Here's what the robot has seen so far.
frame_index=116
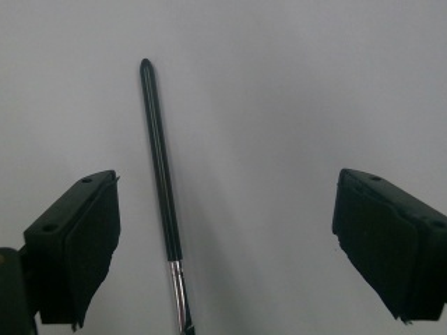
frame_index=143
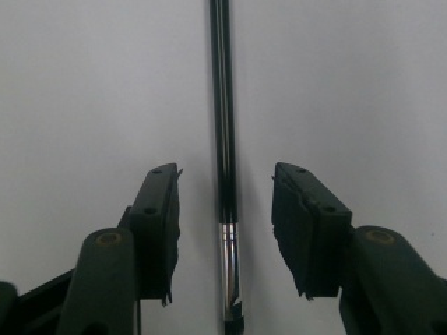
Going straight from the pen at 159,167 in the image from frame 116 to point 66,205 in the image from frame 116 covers 80 millimeters.
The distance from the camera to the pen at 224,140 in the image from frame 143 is 121 millimeters.
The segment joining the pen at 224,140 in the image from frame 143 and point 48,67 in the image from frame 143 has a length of 76 millimeters.
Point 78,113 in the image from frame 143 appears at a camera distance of 118 millimeters.
